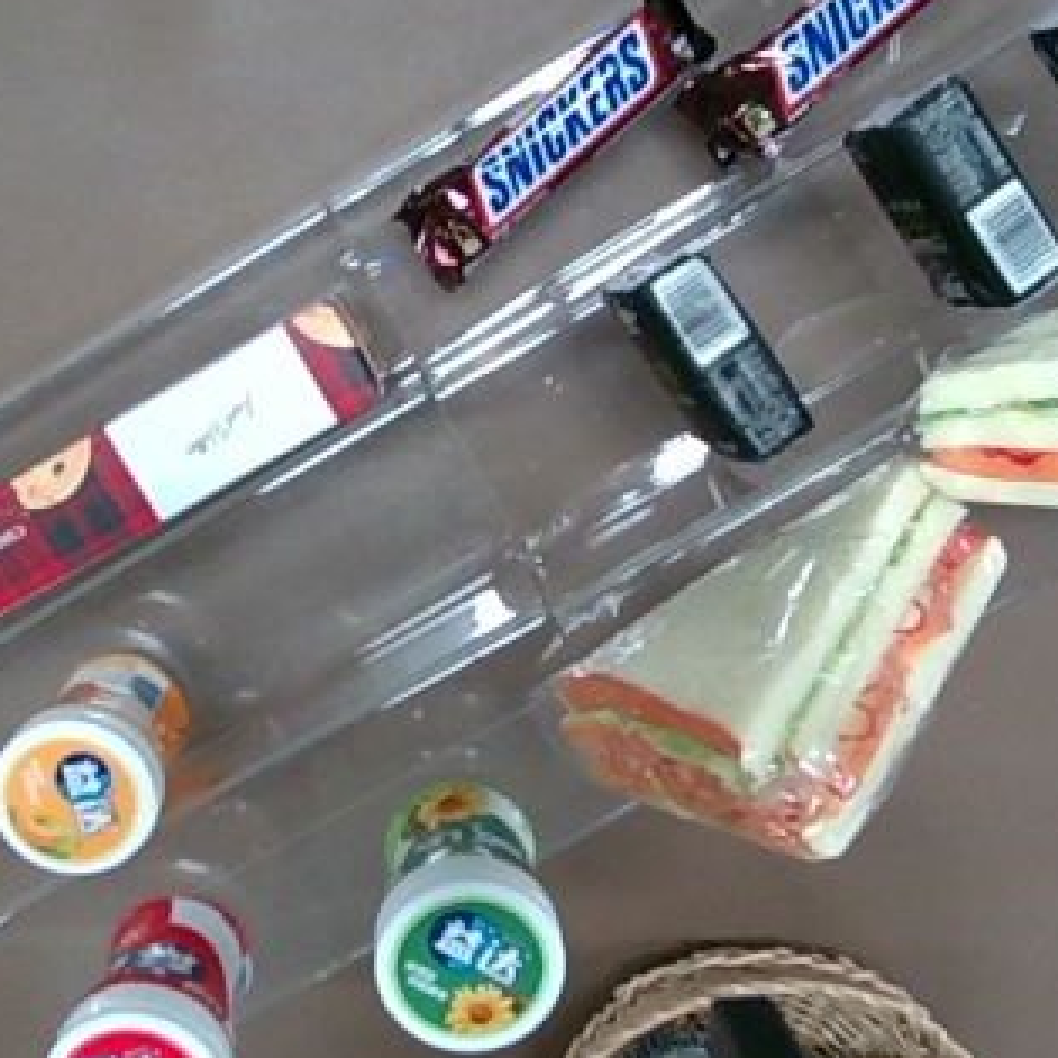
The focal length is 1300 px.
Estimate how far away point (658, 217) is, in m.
0.543
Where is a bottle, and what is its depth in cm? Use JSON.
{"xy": [470, 941], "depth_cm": 36.7}
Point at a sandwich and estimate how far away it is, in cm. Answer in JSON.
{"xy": [756, 712], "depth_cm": 33.8}
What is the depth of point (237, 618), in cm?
57.8
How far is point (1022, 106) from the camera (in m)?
0.522
